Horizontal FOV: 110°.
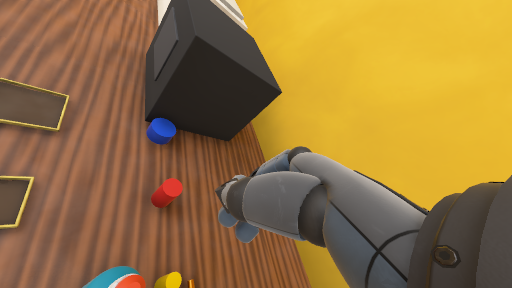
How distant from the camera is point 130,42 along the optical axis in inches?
20.39

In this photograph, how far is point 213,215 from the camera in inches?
15.56

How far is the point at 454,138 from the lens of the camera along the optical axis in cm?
55.7

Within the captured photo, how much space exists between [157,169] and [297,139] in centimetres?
71.2

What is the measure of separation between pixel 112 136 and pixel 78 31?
0.293m

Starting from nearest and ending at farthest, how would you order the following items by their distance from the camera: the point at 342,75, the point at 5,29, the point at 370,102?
the point at 5,29 < the point at 370,102 < the point at 342,75

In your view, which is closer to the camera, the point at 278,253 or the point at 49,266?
the point at 49,266

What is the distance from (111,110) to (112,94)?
4.6 cm

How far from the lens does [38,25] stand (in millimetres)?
361

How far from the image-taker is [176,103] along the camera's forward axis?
15.40 inches

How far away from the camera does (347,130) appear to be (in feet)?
2.550

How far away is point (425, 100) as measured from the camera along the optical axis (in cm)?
62.0

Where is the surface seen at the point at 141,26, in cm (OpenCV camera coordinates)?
(-37.7, -38.7, 59.7)

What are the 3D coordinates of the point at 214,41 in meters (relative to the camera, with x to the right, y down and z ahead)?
(-0.075, -0.186, 0.329)

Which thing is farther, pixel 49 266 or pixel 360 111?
pixel 360 111

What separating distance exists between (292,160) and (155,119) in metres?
0.378

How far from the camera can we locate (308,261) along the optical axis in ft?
2.584

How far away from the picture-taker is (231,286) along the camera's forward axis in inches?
13.36

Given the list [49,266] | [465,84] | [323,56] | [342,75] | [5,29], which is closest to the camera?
[49,266]

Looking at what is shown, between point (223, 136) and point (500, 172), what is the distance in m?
0.764

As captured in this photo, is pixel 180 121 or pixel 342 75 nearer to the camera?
pixel 180 121

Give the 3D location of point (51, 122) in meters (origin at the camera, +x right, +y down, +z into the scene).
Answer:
(-0.322, -0.034, 0.285)

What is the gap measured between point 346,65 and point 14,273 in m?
1.056
